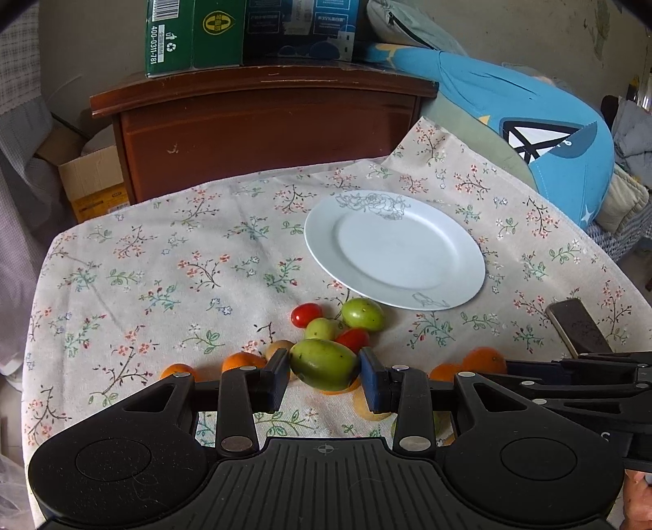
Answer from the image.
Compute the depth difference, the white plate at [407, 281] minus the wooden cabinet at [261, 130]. -7.0cm
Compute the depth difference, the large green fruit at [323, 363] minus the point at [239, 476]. 8.7cm
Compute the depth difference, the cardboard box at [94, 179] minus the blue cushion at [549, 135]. 11.2cm
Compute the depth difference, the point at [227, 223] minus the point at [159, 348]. 11.8cm
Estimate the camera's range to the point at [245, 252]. 29.5cm
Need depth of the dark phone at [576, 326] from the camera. 25.7cm
